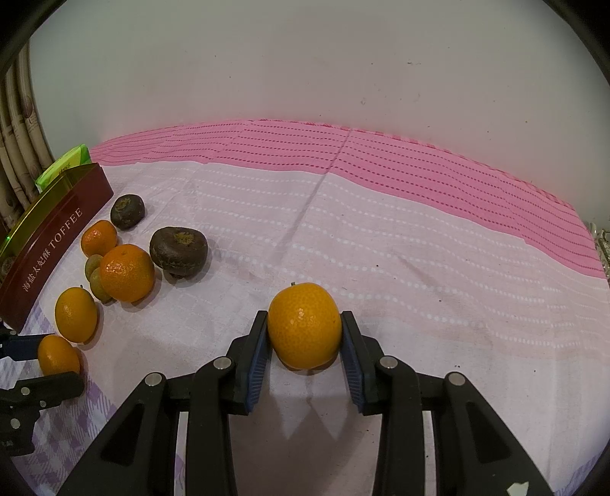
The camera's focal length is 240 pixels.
**Question:** Next, the distance between the spot at (265,255) and the spot at (170,90).
1. 29.8 cm 2. 42.4 cm
**Answer:** 2. 42.4 cm

**Question:** Next, the distance between the spot at (264,376) and the spot at (387,351).
1. 3.3 cm 2. 6.6 cm
**Answer:** 2. 6.6 cm

**Question:** Next, the distance between the spot at (268,260) and the spot at (244,295).
1. 5.0 cm 2. 1.0 cm 3. 1.7 cm 4. 2.9 cm
**Answer:** 4. 2.9 cm

**Question:** Identify whichever of the spot at (387,351) and the spot at (170,90) lies farther from the camera.
1. the spot at (170,90) 2. the spot at (387,351)
**Answer:** 1. the spot at (170,90)

**Question:** How much distance separates the camera from the spot at (244,74)?
1. 27.5 cm 2. 8.7 cm 3. 18.8 cm 4. 12.8 cm
**Answer:** 1. 27.5 cm

